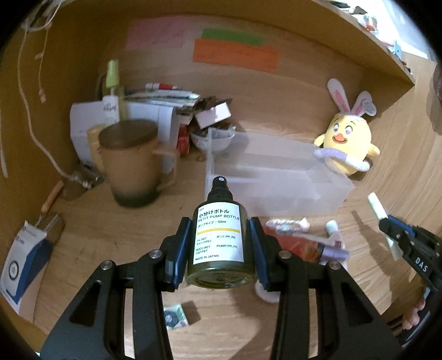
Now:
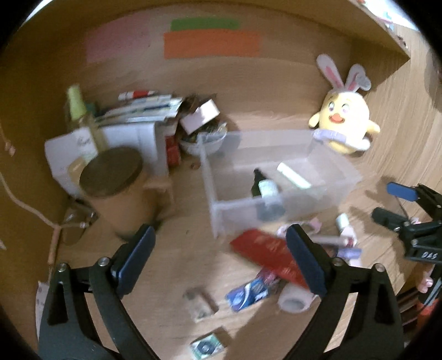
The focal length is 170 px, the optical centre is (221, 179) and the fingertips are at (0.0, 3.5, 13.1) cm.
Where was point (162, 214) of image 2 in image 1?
[162, 186]
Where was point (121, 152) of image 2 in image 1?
[140, 122]
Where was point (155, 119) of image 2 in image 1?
[175, 105]
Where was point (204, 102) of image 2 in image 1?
[220, 103]
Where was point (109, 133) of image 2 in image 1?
[133, 107]
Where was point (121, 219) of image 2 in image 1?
[126, 176]
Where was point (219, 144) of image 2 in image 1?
[226, 143]
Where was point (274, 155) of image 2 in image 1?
[276, 164]
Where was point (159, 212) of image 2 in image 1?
[160, 184]
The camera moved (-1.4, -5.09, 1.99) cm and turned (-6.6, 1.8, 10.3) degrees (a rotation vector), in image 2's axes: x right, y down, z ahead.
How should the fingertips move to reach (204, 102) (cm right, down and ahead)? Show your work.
In image 1: (220, 103)
Lens distortion: small
Without the rotation = (220, 103) rotated by (6.6, -1.8, -10.3) degrees = (198, 80)
Shift in y = 80 - 102 = -22 px
Pixels from centre = 80 - 179 = -99 px
Depth = (focal length × move down - pixels from centre × move ahead) / shift = (170 × (-5.09) - (-99) × 1.99) / (-22) = (-865.3 - (-197.01)) / (-22) = -668.29 / (-22) = 30.4 cm
Right of the camera ≈ -3.2 cm
Down from the camera ≈ -14.9 cm
Offset = (right, down, depth) - fingertips = (-3.2, -14.9, 30.4) - (0.0, 3.5, 13.1) = (-3.2, -18.4, 17.3) cm
If I closed now, would that point be between the fingertips? no
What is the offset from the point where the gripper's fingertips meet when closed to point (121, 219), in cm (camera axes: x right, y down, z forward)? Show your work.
In image 1: (126, 176)
Lens distortion: too large to triangulate
Estimated depth ≈ 17.6 cm
Right of the camera ≈ -12.1 cm
Down from the camera ≈ 4.8 cm
Offset = (right, down, depth) - fingertips = (-12.1, 4.8, 17.6) - (0.0, 3.5, 13.1) = (-12.1, 1.3, 4.5) cm
If I closed now, would that point be between the fingertips? no
